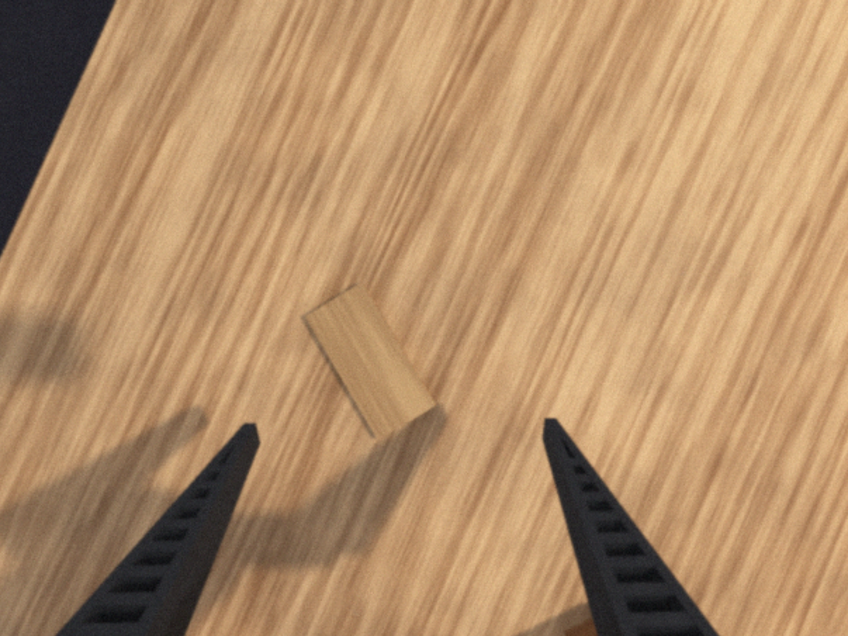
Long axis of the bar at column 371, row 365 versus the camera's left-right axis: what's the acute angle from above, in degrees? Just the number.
59

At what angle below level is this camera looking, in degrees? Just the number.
85

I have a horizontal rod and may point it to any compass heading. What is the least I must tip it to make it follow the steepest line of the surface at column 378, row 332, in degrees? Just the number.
0

